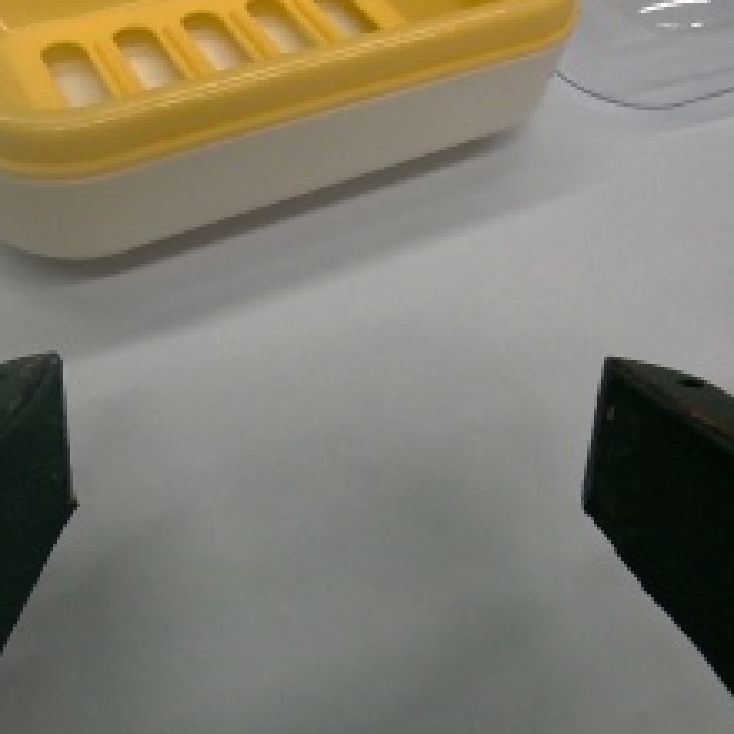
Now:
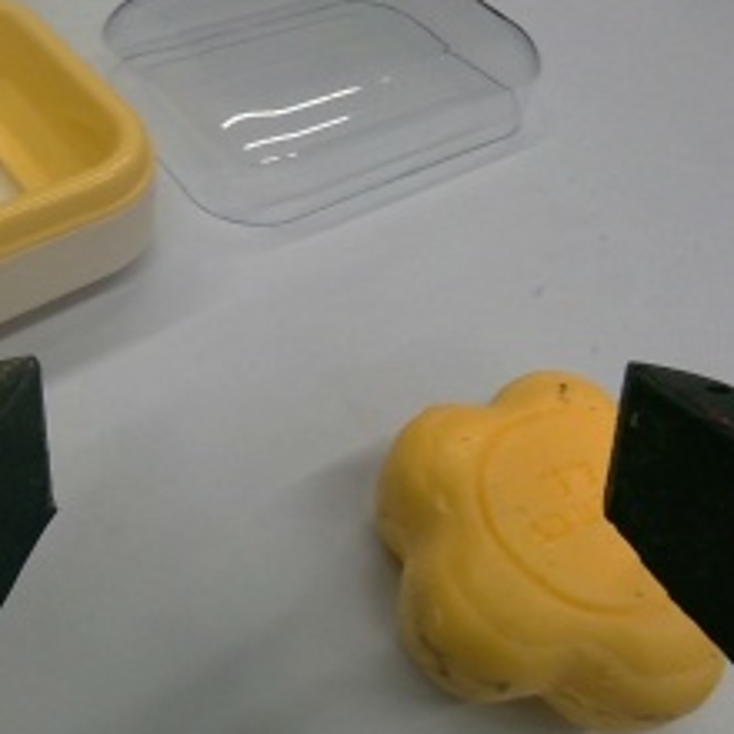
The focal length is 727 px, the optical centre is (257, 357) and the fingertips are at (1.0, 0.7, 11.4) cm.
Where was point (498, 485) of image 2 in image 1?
out of view
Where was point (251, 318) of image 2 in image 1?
[647, 201]
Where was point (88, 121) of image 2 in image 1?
out of view
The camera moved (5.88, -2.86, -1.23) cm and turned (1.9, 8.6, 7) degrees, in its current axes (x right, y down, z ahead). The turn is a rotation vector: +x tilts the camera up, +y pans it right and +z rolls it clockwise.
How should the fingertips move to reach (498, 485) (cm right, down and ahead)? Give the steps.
In image 1: out of view, so can't triangulate
Estimated depth ≈ 12.4 cm
Right of the camera = (x − centre x) × depth ÷ focal length = (498 − 257) × 12.4 ÷ 727 = 4.1 cm
Down from the camera = (y − centre y) × depth ÷ focal length = (485 − 357) × 12.4 ÷ 727 = 2.2 cm
From the fingertips = (right, down, depth) − fingertips = (4.1, 2.2, 12.4) − (1.0, 0.7, 11.4) = (3.1, 1.5, 1.0) cm
Between the fingers? maybe
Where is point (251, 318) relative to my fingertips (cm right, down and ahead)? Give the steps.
In image 1: (647, 201)
Lens distortion: small
Corrected for the turn = (647, 201) rotated by (-1.9, -8.6, -7) degrees = (496, 198)
Shift in x = 496 − 251 = 245 px
Pixels from centre = 496 − 257 = 239 px
Depth = (focal length × move right − pixels from centre × move ahead) ÷ shift = (727 × 5.88 − 239 × (-1.23)) ÷ 245 = (4274.76 − (-293.97)) ÷ 245 = 4568.73 ÷ 245 = 18.6 cm
Right of the camera = (x − centre x) × depth ÷ focal length = (251 − 257) × 18.6 ÷ 727 = -0.2 cm
Down from the camera = (y − centre y) × depth ÷ focal length = (318 − 357) × 18.6 ÷ 727 = -1.0 cm
From the fingertips = (right, down, depth) − fingertips = (-0.2, -1.0, 18.6) − (1.0, 0.7, 11.4) = (-1.2, -1.7, 7.2) cm
Between the fingers? no
